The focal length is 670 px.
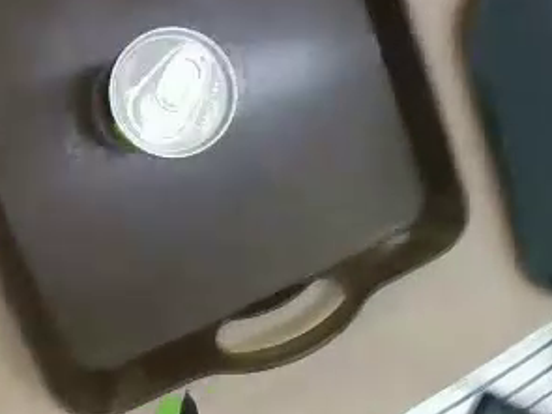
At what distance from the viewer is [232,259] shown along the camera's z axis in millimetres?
406

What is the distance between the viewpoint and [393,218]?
44.5 cm

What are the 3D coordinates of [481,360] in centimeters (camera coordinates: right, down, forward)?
(15.6, 11.8, 49.0)

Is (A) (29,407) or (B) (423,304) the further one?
(B) (423,304)

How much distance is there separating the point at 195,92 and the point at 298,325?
20.2cm

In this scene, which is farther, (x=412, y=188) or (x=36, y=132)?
(x=412, y=188)

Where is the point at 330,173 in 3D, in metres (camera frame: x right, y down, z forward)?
(0.034, -0.021, 0.424)

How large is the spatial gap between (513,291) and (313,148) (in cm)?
20.4

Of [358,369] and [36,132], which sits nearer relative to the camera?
[36,132]

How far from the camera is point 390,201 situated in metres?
0.442

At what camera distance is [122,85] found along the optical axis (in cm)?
25.4

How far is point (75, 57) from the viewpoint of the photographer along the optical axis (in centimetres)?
35.9

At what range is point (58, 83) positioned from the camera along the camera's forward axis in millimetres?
358

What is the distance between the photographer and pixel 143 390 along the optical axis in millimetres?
376

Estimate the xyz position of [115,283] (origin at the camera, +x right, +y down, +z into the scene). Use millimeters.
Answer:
(-93, 44, 381)

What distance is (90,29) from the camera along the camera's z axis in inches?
14.20

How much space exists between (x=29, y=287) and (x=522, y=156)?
0.356 metres

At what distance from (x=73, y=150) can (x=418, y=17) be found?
0.243 m

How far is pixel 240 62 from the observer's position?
1.297 ft

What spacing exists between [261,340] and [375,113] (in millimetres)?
162

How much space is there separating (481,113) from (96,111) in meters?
0.269
